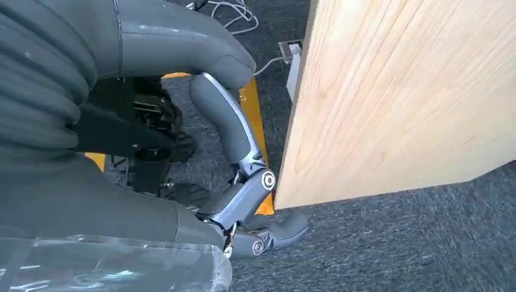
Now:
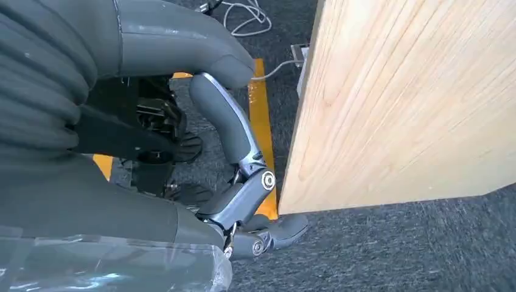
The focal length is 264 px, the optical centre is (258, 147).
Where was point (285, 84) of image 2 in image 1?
[274, 81]
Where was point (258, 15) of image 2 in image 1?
[244, 13]
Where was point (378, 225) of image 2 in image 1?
[371, 215]
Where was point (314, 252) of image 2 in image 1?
[311, 245]
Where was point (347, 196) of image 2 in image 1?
[341, 188]
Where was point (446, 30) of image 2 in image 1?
[434, 17]
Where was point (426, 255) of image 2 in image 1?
[419, 241]
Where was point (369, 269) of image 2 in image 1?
[365, 258]
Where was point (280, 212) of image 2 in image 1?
[276, 207]
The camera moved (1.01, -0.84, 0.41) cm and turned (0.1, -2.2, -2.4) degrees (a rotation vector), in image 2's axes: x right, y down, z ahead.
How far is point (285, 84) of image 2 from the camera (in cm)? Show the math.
Match in image 1: (274, 81)
Lens distortion: small
With the camera's turn undone = (274, 81) rotated by (-0.1, 2.2, 2.4) degrees = (287, 82)
Parallax in x = 287 - 285 = 2 px, too small to triangulate
Estimated depth ≈ 95.4 cm
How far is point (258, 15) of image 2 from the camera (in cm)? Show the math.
Match in image 1: (244, 13)
Lens distortion: small
With the camera's turn undone = (244, 13) rotated by (-0.1, 2.2, 2.4) degrees = (260, 13)
Parallax in x = 260 - 258 = 2 px, too small to triangulate
Estimated depth ≈ 112.3 cm
